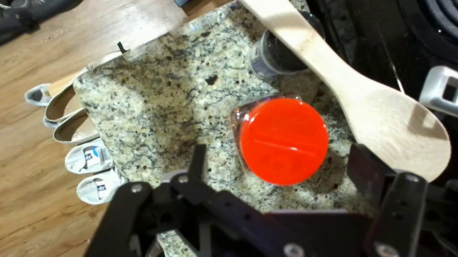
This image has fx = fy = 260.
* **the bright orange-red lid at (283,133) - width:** 5 centimetres
